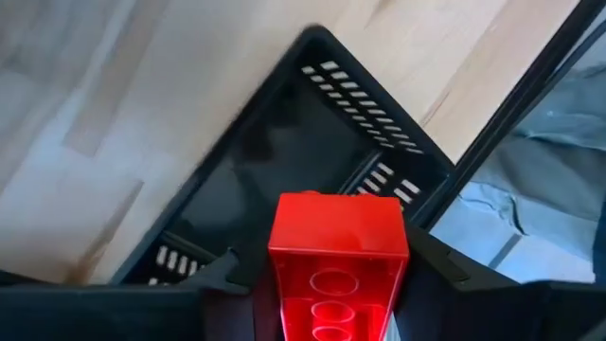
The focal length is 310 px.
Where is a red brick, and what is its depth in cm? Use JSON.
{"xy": [338, 248], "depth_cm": 7.3}
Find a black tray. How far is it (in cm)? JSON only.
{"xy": [284, 161], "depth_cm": 19.4}
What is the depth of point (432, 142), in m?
0.150
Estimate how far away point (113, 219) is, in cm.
17.9
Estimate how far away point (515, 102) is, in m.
0.227
